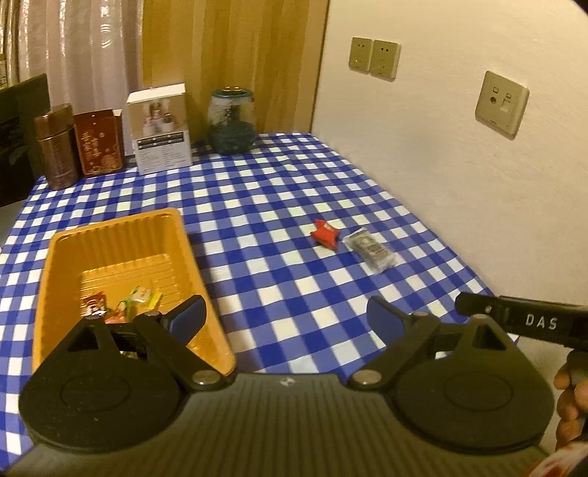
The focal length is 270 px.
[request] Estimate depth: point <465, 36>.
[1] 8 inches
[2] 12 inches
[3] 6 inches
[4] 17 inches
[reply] 2
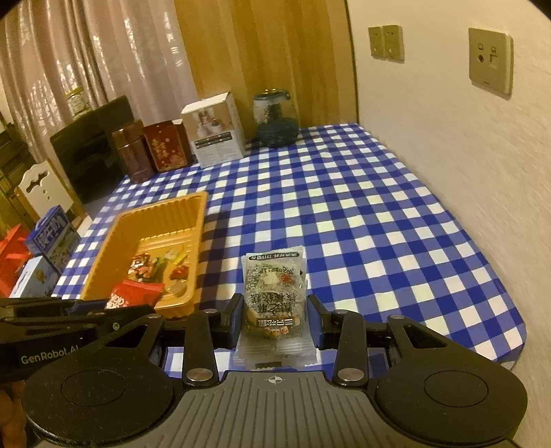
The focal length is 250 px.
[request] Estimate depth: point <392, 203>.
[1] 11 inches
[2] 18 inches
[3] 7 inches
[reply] 2
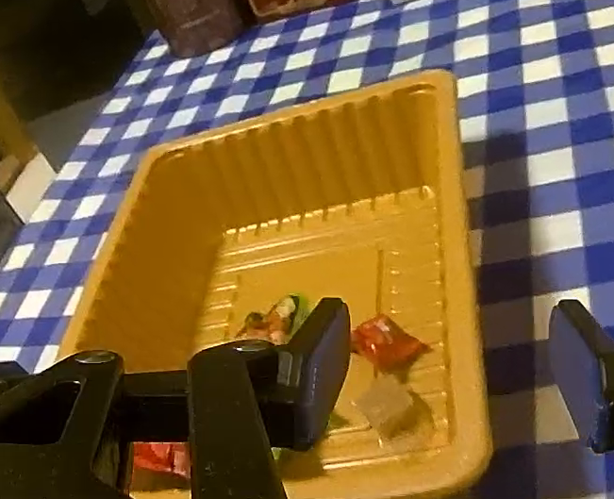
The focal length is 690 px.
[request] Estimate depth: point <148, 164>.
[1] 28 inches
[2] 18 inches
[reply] 2
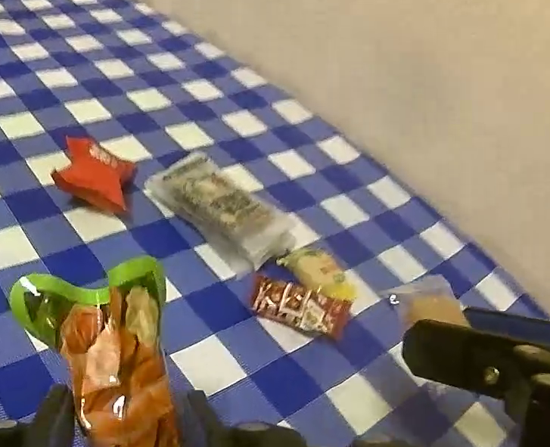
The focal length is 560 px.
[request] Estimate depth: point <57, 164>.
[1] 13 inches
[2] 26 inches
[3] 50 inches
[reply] 1
